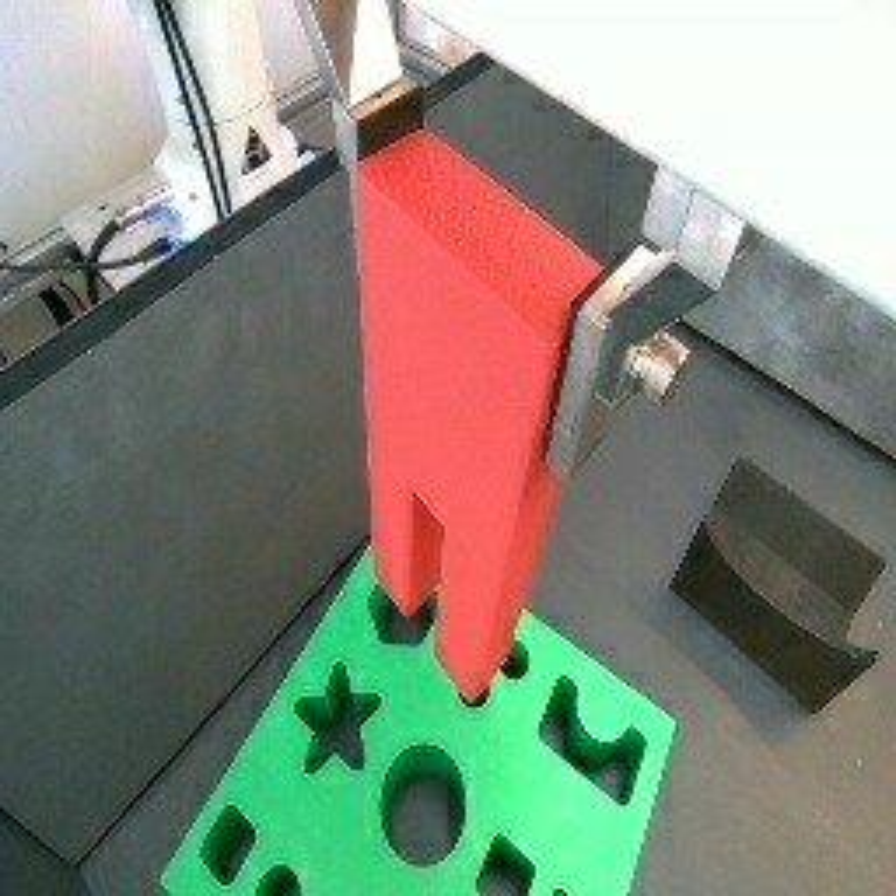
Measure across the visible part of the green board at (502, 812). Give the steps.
Physical size ≈ 24.0 cm
Edge pixels: (259, 719), (635, 863)
Apparent size = √((635 - 259)² + (863 - 719)²) = 403 px
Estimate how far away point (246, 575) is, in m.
0.420
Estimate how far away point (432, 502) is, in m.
0.179
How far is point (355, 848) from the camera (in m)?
0.321
